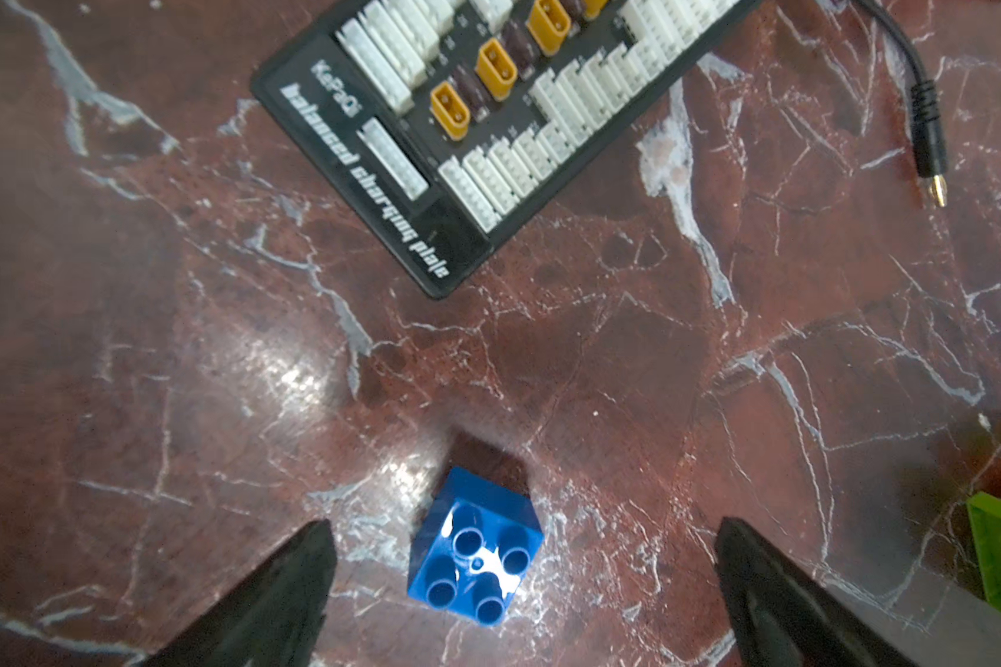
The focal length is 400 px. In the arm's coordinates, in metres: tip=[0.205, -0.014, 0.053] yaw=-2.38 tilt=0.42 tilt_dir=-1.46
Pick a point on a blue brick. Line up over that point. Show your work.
Blue brick: pixel (476, 548)
Spot straight below the gripper: (490, 451)
Error right in the image ≈ -0.008 m
Error up in the image ≈ -0.016 m
Image right, in the arm's axes = (cos(yaw), sin(yaw)) = (cos(-2.38), sin(-2.38)) = (-0.724, -0.690)
Image up, in the arm's axes = (-sin(yaw), cos(yaw)) = (0.690, -0.724)
Move = error right * image right + error up * image up = -0.008 * (-0.724, -0.690) + (-0.016) * (0.690, -0.724) = (-0.005, 0.017) m
Goal = tip + move = (0.205, -0.014) + (-0.005, 0.017) = (0.200, 0.003) m
Distance to move = sqrt((-0.005)^2 + 0.017^2) = 0.018 m
Already lined up (within 0.02 m)? 0.018 < 0.02, so yes
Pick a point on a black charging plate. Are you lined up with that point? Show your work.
Black charging plate: pixel (497, 114)
Spot straight below the gripper: (490, 451)
Error right in the image ≈ 0.001 m
Error up in the image ≈ 0.098 m
Image right, in the arm's axes = (cos(yaw), sin(yaw)) = (cos(-2.38), sin(-2.38)) = (-0.724, -0.690)
Image up, in the arm's axes = (-sin(yaw), cos(yaw)) = (0.690, -0.724)
Move = error right * image right + error up * image up = 0.001 * (-0.724, -0.690) + 0.098 * (0.690, -0.724) = (0.067, -0.072) m
Goal = tip + move = (0.205, -0.014) + (0.067, -0.072) = (0.272, -0.086) m
Distance to move = sqrt(0.067^2 + (-0.072)^2) = 0.098 m
Lined up (within 0.02 m)? 0.098 >= 0.02, so no
